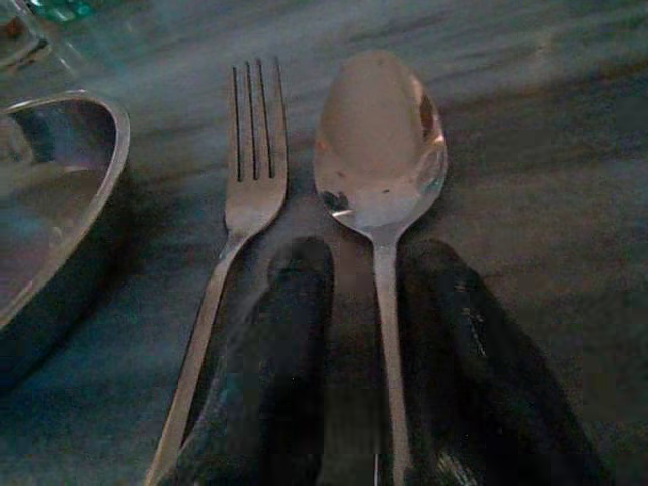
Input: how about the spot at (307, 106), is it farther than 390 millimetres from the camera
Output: no
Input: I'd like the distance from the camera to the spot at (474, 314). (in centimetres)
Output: 7.1 centimetres
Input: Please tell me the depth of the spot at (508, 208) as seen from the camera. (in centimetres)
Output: 10.8 centimetres
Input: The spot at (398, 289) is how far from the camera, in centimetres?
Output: 9.4 centimetres
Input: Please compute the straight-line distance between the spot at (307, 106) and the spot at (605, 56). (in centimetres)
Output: 10.4 centimetres
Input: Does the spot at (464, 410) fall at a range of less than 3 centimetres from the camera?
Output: no
